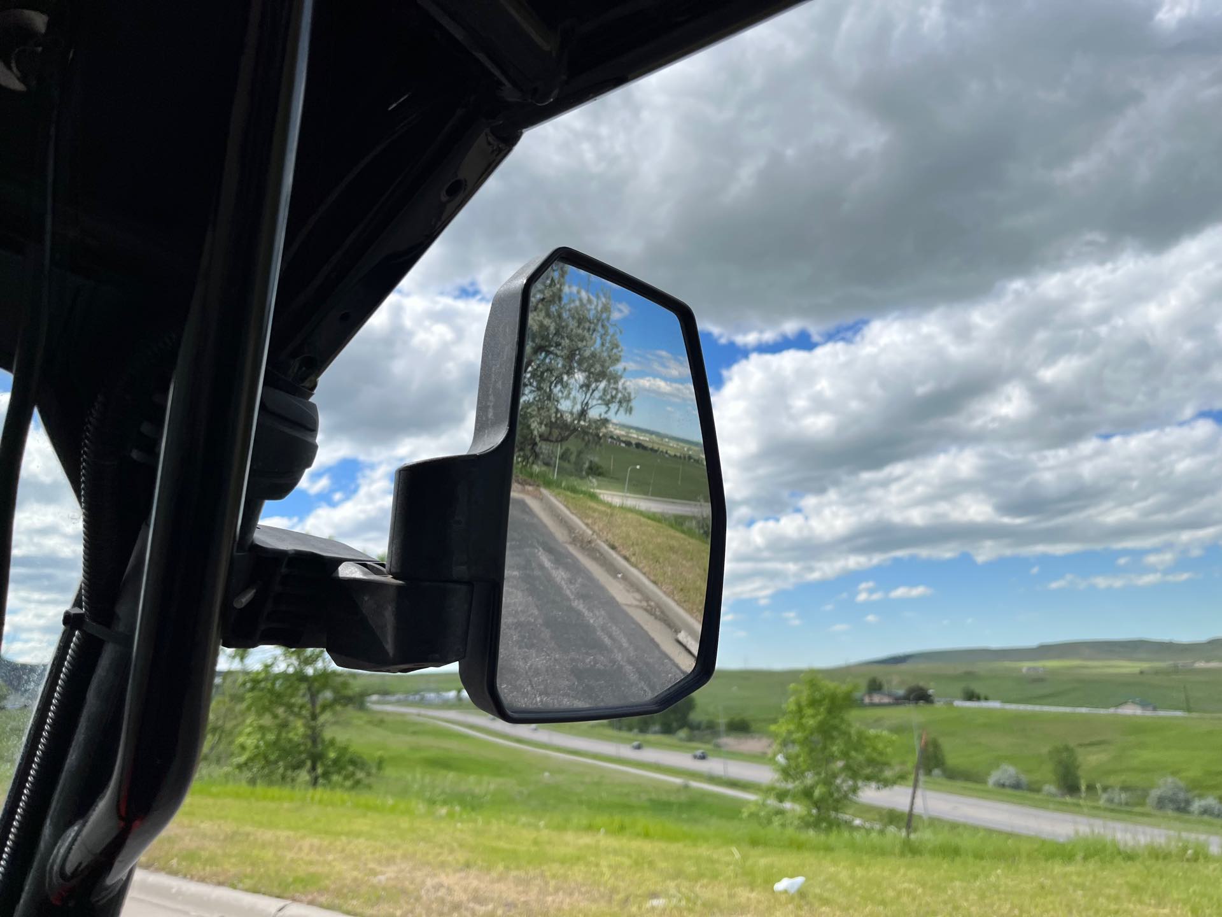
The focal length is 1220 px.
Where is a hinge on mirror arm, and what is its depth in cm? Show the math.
Position in the image: (329, 570)
Opposite edges: (251, 455), (407, 670)
Span in pixels = √((407 - 251)² + (670 - 455)²) = 266 px
Physical span ≈ 13.1 cm
Depth = focal length · physical span / span in pixels = 1220 · 13.1 / 266 = 60.1 cm
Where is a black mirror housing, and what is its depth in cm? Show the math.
Position in the image: (482, 494)
Opposite edges: (511, 721), (551, 252)
Span in pixels = √((551 - 511)² + (721 - 252)²) = 471 px
Physical span ≈ 21.1 cm
Depth = focal length · physical span / span in pixels = 1220 · 21.1 / 471 = 54.7 cm
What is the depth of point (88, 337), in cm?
66.0
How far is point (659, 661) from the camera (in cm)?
70.1
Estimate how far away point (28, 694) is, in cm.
69.8
